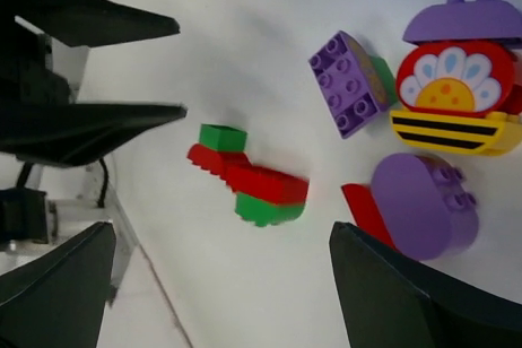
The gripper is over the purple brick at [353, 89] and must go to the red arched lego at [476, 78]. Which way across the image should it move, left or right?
right
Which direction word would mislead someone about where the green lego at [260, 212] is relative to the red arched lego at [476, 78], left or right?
right
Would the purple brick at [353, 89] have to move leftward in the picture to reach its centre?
yes
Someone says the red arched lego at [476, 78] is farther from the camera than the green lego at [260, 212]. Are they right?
no
